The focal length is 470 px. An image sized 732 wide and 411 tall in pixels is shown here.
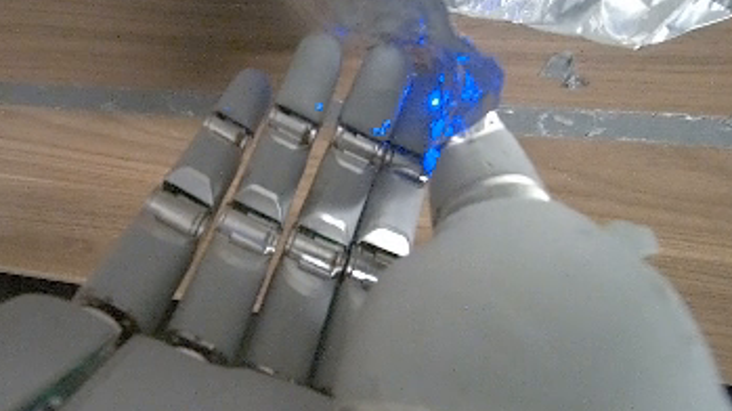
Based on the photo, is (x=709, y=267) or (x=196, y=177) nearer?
(x=196, y=177)

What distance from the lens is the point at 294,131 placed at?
0.128m

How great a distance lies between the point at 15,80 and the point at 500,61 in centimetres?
29.2

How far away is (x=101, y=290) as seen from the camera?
85 mm

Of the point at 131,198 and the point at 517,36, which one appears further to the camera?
the point at 131,198

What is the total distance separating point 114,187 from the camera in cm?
35.0

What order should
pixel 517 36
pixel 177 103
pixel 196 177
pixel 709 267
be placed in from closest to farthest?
pixel 196 177, pixel 517 36, pixel 177 103, pixel 709 267

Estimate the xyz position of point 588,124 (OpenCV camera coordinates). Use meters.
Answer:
(0.114, -0.037, 0.272)

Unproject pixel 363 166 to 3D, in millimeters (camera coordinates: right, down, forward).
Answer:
(-1, -9, 128)

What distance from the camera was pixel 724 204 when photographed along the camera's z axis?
0.997ft

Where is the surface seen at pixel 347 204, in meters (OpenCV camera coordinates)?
(-0.006, 0.000, 0.122)

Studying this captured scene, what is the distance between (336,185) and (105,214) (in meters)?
0.338

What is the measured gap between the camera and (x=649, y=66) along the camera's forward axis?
245mm

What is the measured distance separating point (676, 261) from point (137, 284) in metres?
0.359

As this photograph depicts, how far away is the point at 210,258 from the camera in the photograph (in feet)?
0.336

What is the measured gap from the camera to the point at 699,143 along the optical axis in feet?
0.898

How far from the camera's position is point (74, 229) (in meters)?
0.403

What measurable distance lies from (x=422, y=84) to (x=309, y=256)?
0.058 meters

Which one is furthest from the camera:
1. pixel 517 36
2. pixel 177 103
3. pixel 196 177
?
pixel 177 103

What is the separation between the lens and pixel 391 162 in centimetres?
13.1

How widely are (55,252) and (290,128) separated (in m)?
0.435

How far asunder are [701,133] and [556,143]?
65 millimetres
